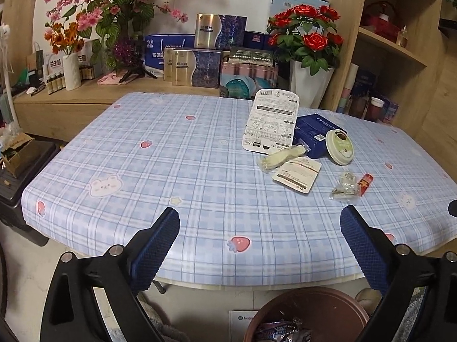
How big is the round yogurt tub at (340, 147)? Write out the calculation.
Physical span ~ 8.5 cm
Edge pixels: (334, 129), (345, 165)
Apparent span = sqrt((345 - 334)**2 + (165 - 129)**2) = 38 px
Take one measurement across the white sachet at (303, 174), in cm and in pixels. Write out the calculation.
Physical span ~ 6.9 cm
Edge pixels: (282, 164), (315, 180)
Apparent span = sqrt((315 - 282)**2 + (180 - 164)**2) = 37 px
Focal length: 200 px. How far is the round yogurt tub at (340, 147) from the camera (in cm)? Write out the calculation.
Depth = focal length * physical span / apparent span = 200 * 8.5 / 38 = 44.7 cm
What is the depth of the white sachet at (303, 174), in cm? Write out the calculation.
Depth = focal length * physical span / apparent span = 200 * 6.9 / 37 = 37.3 cm
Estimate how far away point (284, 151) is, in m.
0.41
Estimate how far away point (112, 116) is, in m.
0.47
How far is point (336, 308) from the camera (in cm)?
32.9
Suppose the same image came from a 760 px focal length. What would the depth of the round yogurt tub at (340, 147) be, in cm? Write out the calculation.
Depth = focal length * physical span / apparent span = 760 * 8.5 / 38 = 170.0 cm
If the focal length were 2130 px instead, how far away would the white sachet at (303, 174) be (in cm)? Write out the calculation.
Depth = focal length * physical span / apparent span = 2130 * 6.9 / 37 = 397.2 cm
